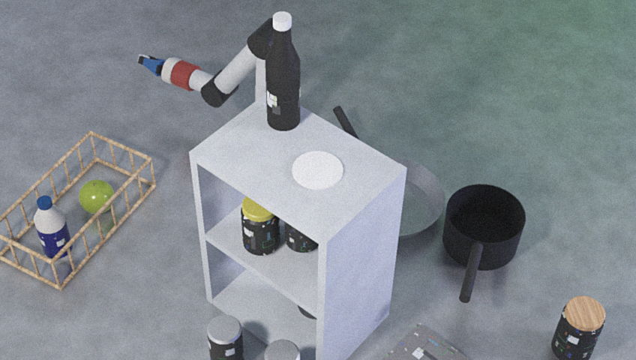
Say which is nearer to the lens: the coaster at (317, 170) or point (319, 40). Tell me briefly.
Answer:
Pretty sure it's the coaster at (317, 170).
What is the distance between the camera and the can at (225, 338)? Give it in feet. Roughly is fine. Tell me briefly.
Answer:
Estimated at 6 ft.
the jar at (578, 328) or the pot at (484, 224) nearer to camera
Tell me briefly.
Answer:
Looks like the jar.
